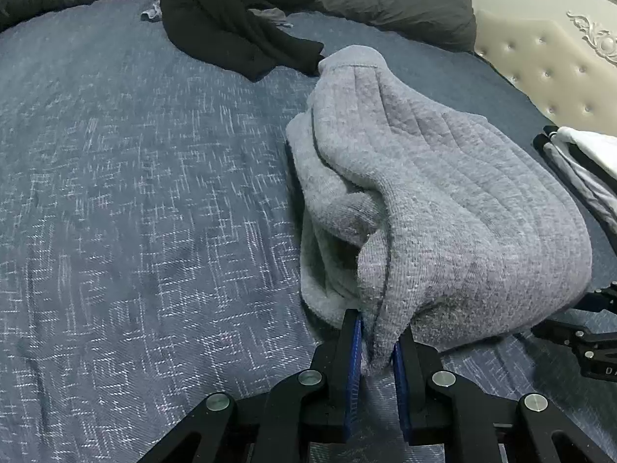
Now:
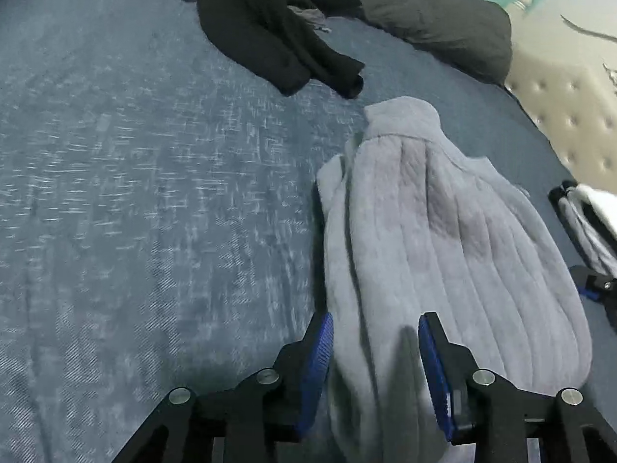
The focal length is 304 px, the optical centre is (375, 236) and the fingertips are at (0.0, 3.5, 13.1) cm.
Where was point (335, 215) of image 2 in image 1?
[303, 143]
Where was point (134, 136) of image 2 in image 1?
[119, 130]
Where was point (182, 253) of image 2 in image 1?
[166, 210]
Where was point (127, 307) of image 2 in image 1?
[119, 260]
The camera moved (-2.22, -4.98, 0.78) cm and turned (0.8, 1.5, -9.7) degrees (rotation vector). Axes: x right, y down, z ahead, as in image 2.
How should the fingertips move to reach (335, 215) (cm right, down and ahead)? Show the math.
Same point in image 1: (303, 143)
Lens distortion: too large to triangulate
Depth ≈ 18.4 cm
Right of the camera = (x - centre x) × depth / focal length = (335 - 375) × 18.4 / 304 = -2.4 cm
Down from the camera = (y - centre y) × depth / focal length = (215 - 236) × 18.4 / 304 = -1.3 cm
From the fingertips = (right, down, depth) - fingertips = (-2.4, -1.3, 18.4) - (0.0, 3.5, 13.1) = (-2.4, -4.8, 5.3) cm
Between the fingers? no
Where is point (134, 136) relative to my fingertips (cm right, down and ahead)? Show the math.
Same point in image 1: (119, 130)
Lens distortion: too large to triangulate
Depth ≈ 17.0 cm
Right of the camera ≈ -18.7 cm
Down from the camera ≈ -7.8 cm
From the fingertips = (right, down, depth) - fingertips = (-18.7, -7.8, 17.0) - (0.0, 3.5, 13.1) = (-18.7, -11.3, 3.9) cm
Between the fingers? no
